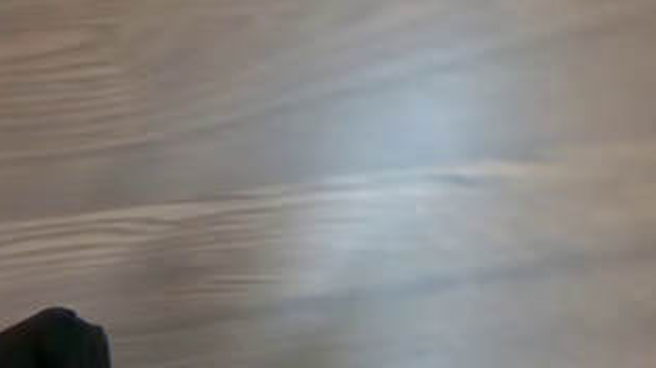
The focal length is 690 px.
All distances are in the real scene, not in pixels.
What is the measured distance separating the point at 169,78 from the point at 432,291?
0.23 metres

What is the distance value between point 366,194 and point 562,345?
0.550ft

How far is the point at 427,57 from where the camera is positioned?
47.7cm

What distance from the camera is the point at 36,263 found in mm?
454

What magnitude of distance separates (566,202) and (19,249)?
1.173ft

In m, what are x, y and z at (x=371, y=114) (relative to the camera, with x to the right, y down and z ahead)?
(0.031, -0.048, 0.472)

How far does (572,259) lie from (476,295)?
74mm

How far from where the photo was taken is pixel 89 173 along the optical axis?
0.46 m

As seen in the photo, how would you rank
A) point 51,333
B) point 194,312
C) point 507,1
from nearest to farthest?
point 51,333 → point 194,312 → point 507,1

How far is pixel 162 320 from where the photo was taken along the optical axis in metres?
0.45

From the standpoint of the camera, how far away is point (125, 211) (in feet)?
1.51

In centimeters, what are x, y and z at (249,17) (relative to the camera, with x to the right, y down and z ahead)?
(-5.4, -11.6, 47.6)

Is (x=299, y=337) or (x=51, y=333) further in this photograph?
(x=299, y=337)

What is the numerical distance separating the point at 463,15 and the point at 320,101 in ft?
0.40

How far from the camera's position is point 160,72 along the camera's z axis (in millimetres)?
470

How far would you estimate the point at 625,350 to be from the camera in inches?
18.11

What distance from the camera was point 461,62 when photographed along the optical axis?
1.568 ft

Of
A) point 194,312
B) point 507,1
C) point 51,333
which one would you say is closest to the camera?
point 51,333

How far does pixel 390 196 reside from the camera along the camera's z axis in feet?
1.53

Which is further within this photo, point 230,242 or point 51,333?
point 230,242

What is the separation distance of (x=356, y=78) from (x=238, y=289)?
0.16 m

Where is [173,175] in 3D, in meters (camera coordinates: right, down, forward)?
(-0.099, -0.007, 0.463)
